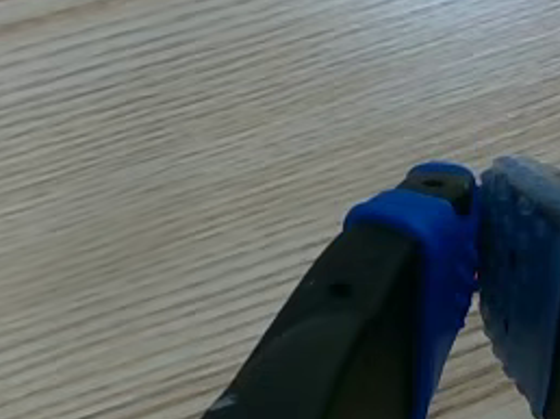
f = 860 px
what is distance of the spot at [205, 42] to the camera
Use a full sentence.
Seen from the camera, the spot at [205, 42] lies at a depth of 153 mm.
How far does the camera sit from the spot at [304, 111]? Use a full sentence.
Looking through the camera, the spot at [304, 111] is about 151 mm away.
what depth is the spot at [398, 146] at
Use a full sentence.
The depth of the spot at [398, 146] is 150 mm.
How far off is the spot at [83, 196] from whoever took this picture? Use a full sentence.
From the lens, the spot at [83, 196] is about 150 mm away.
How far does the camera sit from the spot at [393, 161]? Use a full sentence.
Looking through the camera, the spot at [393, 161] is about 150 mm away.
